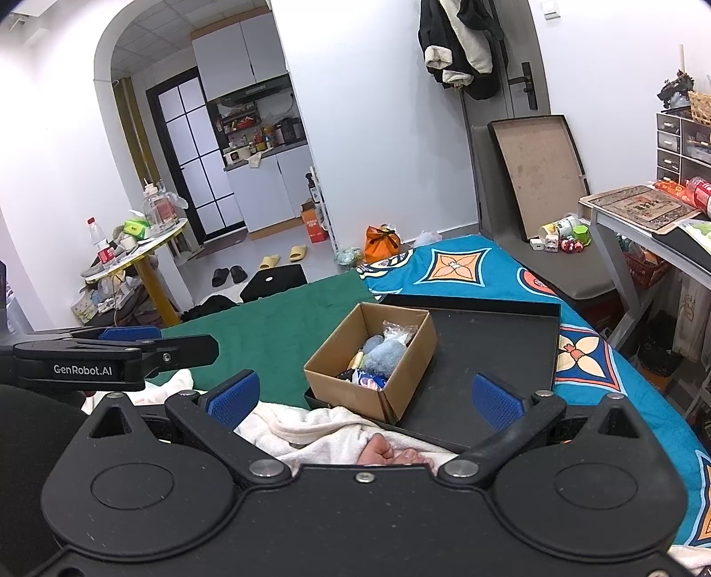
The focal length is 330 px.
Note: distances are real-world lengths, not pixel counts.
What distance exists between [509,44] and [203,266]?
284.8 cm

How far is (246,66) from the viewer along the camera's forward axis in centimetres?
229.0

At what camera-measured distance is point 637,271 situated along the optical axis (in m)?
0.594

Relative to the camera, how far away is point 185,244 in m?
3.229

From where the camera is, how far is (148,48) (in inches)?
74.44

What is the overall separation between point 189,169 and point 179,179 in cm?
15.6

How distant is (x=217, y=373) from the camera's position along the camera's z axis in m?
0.735

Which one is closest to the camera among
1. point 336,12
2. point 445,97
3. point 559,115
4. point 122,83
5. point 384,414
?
point 384,414

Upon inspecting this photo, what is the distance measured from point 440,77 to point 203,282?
2236 millimetres

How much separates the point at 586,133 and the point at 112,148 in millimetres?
2299

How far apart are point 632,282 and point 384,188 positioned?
1.443m

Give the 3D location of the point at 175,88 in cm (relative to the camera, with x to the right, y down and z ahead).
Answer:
(-195.9, -209.9, 252.5)

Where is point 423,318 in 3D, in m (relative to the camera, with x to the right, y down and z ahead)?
(0.103, 0.046, 0.584)

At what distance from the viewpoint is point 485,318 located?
25.85 inches

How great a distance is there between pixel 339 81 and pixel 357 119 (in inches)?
9.48

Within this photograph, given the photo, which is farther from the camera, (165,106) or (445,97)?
(165,106)

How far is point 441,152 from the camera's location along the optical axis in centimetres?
176.0

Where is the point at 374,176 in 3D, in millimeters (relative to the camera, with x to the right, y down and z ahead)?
(51, -650, 1784)

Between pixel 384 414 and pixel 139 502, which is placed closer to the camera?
pixel 139 502

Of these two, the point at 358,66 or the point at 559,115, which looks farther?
the point at 358,66

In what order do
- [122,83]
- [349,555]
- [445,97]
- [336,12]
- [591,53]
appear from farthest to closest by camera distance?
1. [122,83]
2. [445,97]
3. [336,12]
4. [591,53]
5. [349,555]

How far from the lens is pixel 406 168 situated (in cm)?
178.1

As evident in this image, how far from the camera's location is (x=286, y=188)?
2.808 m
